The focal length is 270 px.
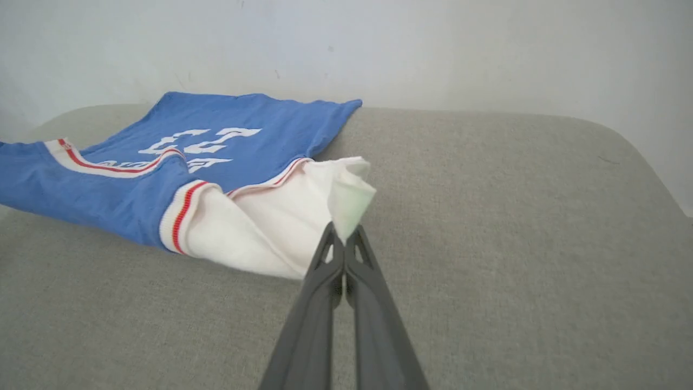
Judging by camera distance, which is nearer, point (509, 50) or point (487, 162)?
point (487, 162)

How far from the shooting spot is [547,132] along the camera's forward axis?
32.5 centimetres

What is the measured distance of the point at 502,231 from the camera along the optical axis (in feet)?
0.734

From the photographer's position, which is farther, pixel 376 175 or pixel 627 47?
pixel 627 47

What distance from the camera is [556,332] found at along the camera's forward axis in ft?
0.550

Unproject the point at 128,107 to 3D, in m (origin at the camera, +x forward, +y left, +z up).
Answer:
(0.494, 0.414, 0.171)

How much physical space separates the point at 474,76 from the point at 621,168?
10.67 inches

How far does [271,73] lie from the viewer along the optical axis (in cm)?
54.6

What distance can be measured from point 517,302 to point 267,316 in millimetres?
179

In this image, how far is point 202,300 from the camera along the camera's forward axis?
20.8 centimetres

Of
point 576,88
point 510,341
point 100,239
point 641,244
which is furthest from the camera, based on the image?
point 576,88

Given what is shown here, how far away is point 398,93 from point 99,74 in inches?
29.53

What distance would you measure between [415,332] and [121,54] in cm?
81.3

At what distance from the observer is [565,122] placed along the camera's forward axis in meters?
0.342

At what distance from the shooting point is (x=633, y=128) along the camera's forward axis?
0.460 metres

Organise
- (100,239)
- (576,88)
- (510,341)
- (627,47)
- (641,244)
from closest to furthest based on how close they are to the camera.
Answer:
(510,341)
(641,244)
(100,239)
(627,47)
(576,88)

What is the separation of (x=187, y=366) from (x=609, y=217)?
0.361 metres

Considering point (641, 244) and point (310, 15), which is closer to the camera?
point (641, 244)

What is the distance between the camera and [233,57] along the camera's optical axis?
53.7 cm

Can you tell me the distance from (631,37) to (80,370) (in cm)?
74.5

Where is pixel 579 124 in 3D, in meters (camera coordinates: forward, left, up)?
(0.336, -0.306, 0.094)

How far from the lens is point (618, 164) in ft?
0.909

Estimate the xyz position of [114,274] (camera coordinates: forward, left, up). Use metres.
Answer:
(0.232, 0.207, -0.070)
